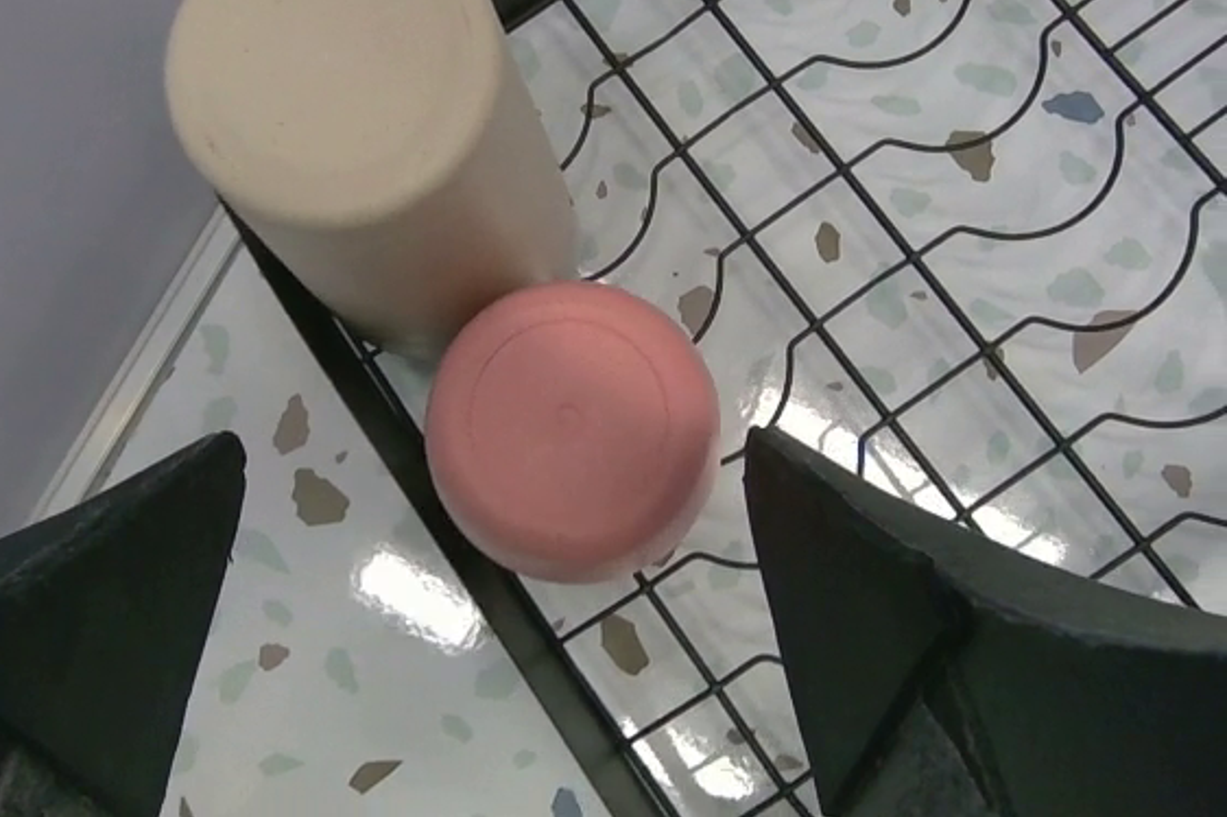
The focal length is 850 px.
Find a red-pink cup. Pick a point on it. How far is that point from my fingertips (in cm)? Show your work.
Where the fingertips would meet: pixel (495, 444), depth ≈ 14.8 cm
Red-pink cup: pixel (575, 396), depth ≈ 15.8 cm
Ahead = object depth - fingertip depth = 15.8 - 14.8 = 1.0 cm
Right of the fingertips ≈ 1.4 cm
Down from the fingertips ≈ -0.7 cm
Distance = √(ahead² + right² + down²) = √(1.0² + 1.4² + (-0.7)²) = 1.9 cm
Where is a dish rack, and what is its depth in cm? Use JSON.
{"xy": [870, 46], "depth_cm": 29.8}
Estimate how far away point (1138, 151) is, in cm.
28.4
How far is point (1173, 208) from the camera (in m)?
0.281
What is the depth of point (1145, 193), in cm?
28.2
